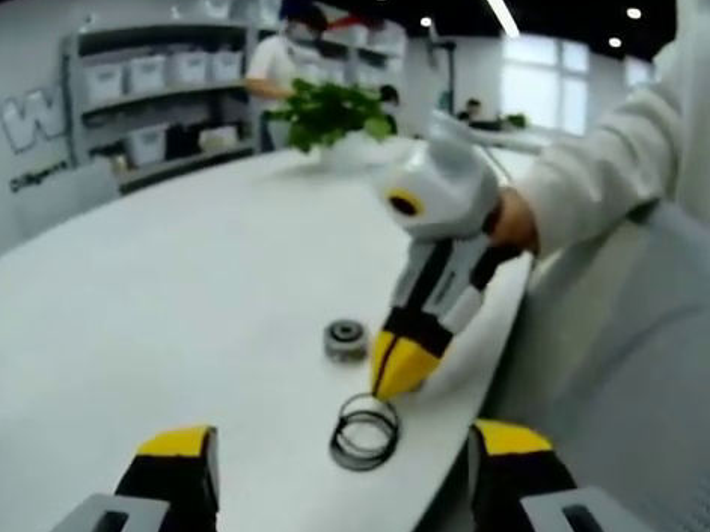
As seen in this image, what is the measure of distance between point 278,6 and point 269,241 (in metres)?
2.875

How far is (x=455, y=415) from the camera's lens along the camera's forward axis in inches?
8.68

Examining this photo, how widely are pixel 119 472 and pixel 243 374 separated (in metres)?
0.142

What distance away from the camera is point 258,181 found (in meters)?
0.898

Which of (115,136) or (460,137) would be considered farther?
(115,136)

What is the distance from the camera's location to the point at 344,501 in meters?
0.162

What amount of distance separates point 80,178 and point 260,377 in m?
1.182

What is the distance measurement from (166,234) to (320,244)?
12.90 inches

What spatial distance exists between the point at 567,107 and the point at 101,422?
17.449 ft

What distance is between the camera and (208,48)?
2139 mm

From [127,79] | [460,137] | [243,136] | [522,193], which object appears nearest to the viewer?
[460,137]

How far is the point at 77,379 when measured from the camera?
8.74 inches

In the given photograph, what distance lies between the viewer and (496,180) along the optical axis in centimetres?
21.2

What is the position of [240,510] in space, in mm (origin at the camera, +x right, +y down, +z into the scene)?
(-70, 154, 149)

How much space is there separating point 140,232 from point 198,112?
247.5 centimetres

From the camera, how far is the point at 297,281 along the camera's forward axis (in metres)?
0.396

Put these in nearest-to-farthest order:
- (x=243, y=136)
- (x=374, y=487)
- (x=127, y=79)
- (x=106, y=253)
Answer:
(x=374, y=487)
(x=106, y=253)
(x=127, y=79)
(x=243, y=136)

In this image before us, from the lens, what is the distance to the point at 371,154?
126.8 centimetres

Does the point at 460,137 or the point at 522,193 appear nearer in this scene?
the point at 460,137

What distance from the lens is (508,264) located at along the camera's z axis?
434 mm

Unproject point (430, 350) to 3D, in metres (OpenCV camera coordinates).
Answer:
(0.051, 0.056, 0.204)

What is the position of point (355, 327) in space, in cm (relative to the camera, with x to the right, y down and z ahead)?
(0.0, 5.5, 28.5)

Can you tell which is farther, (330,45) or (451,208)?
(330,45)
